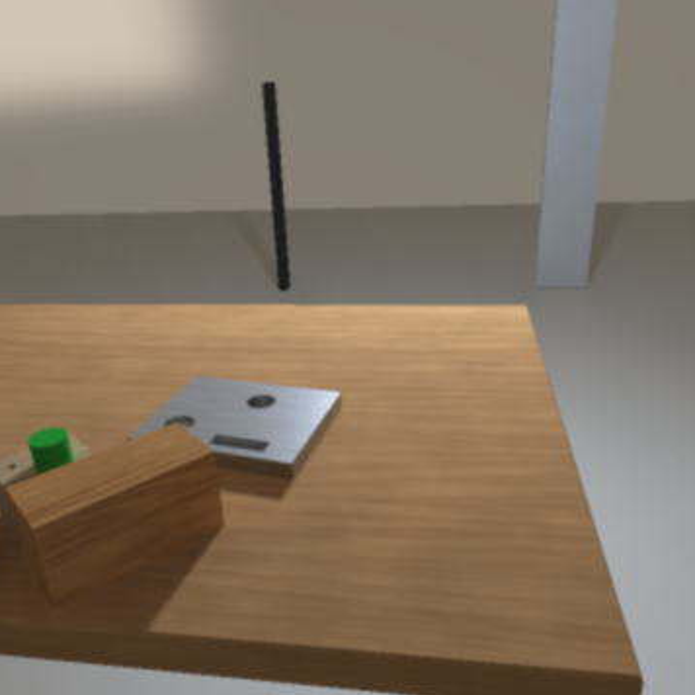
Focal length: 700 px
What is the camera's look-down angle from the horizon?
approximately 24°

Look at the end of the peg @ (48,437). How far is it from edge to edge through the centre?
approximately 1 inch

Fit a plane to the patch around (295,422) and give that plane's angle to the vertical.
approximately 90°

